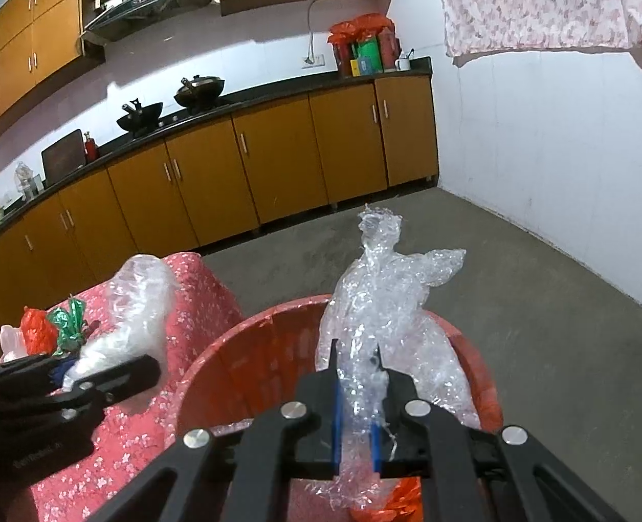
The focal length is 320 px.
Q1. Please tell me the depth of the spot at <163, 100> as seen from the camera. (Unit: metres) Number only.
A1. 1.737

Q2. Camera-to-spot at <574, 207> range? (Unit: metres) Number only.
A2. 0.920

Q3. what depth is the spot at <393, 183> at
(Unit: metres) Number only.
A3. 1.831

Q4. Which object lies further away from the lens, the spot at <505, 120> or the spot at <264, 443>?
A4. spot at <505, 120>

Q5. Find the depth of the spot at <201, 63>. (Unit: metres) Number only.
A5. 1.696

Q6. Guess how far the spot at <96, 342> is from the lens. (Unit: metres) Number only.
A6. 0.146

